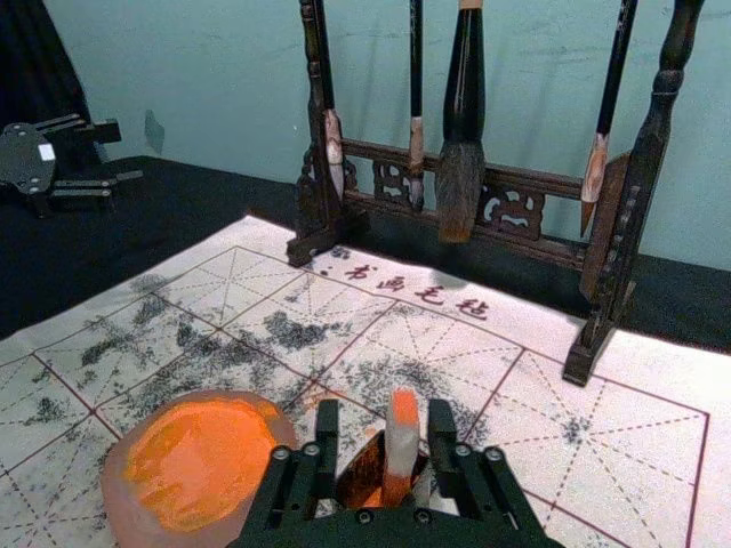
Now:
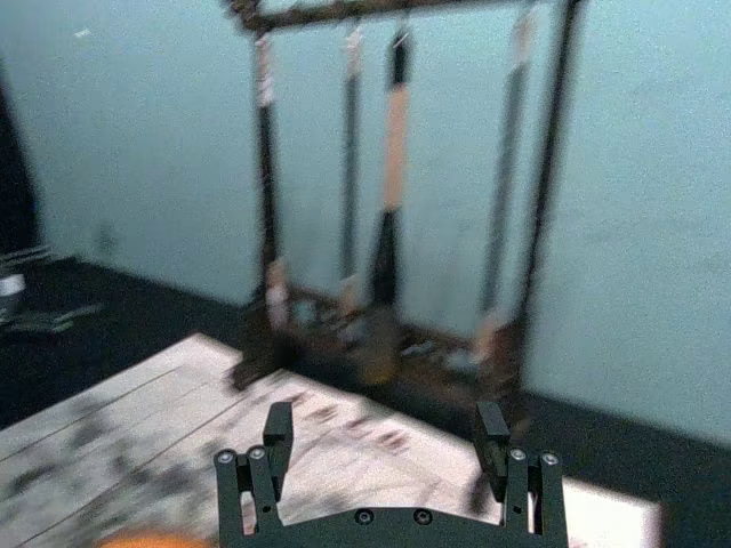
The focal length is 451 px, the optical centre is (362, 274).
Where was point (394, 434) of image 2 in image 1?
[474, 302]
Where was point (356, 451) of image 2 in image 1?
[430, 319]
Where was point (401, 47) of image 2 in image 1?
out of view
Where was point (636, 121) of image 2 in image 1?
out of view
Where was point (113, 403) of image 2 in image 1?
[173, 281]
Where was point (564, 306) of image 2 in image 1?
[687, 147]
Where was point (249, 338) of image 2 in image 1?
[304, 211]
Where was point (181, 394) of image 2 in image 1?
[239, 270]
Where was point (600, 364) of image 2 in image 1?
out of view
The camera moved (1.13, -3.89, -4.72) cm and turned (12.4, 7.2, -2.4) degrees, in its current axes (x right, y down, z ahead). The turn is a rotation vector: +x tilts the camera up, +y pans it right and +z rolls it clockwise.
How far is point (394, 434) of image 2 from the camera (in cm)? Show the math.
Match in image 1: (474, 302)
Lens distortion: small
Without the rotation = (474, 302) rotated by (-12.4, -7.2, 2.4) degrees = (415, 405)
Parallax in y = 405 − 434 = -29 px
Pixels from centre = 405 − 274 = 131 px
Depth = (focal length × move down − pixels from centre × move ahead) ÷ parallax = (451 × (-3.89) − 131 × (-4.72)) ÷ (-29) = (-1754.39 − (-618.32)) ÷ (-29) = -1136.07 ÷ (-29) = 39.2 cm
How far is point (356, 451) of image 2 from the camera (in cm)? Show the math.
Match in image 1: (430, 319)
Lens distortion: small
Without the rotation = (430, 319) rotated by (-12.4, -7.2, 2.4) degrees = (370, 422)
Parallax in y = 422 − 451 = -29 px
Pixels from centre = 422 − 274 = 148 px
Depth = (focal length × move down − pixels from centre × move ahead) ÷ parallax = (451 × (-3.89) − 148 × (-4.72)) ÷ (-29) = (-1754.39 − (-698.56)) ÷ (-29) = -1055.83 ÷ (-29) = 36.4 cm
